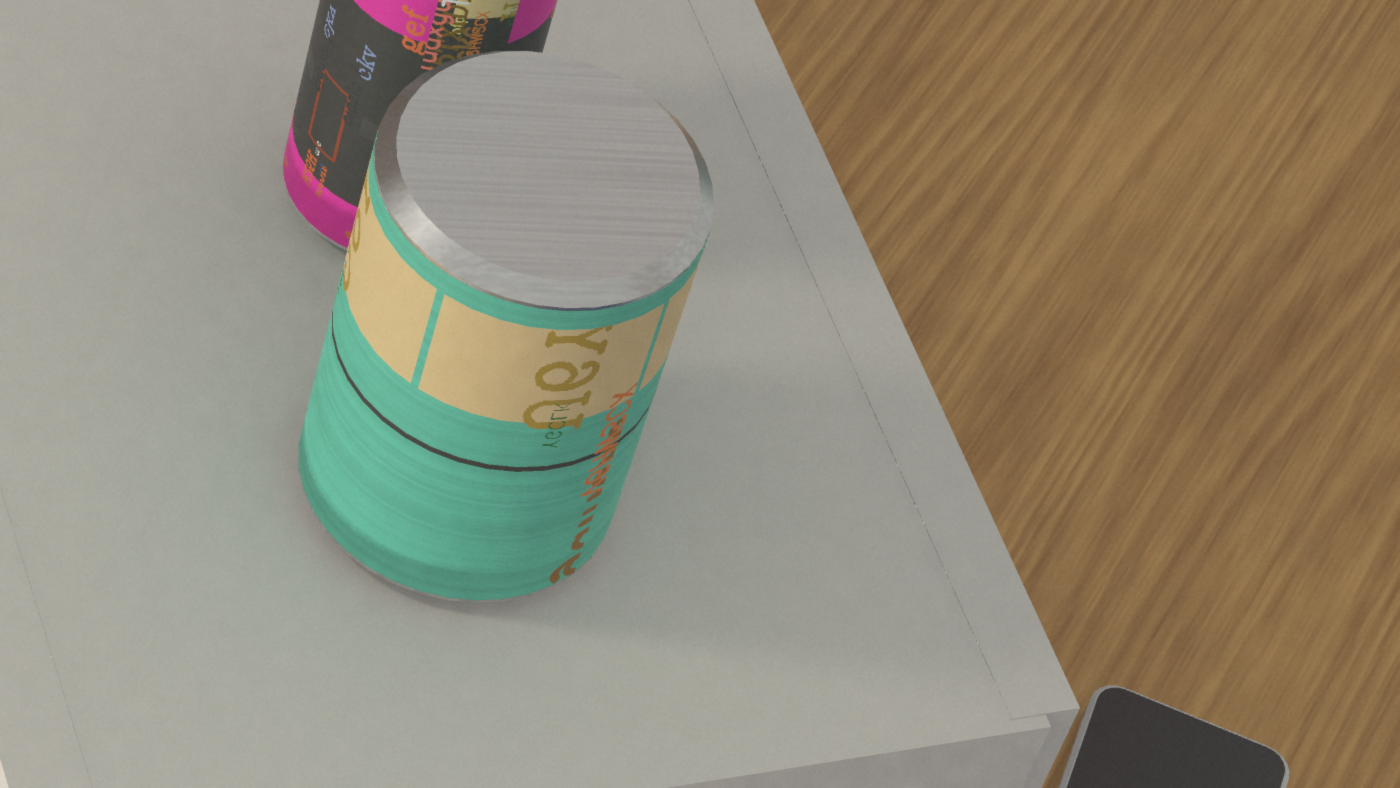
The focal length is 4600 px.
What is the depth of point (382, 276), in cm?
97.8
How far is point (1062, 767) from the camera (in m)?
1.50
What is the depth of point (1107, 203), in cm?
167.1
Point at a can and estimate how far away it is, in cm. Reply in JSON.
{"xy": [501, 323], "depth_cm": 96.4}
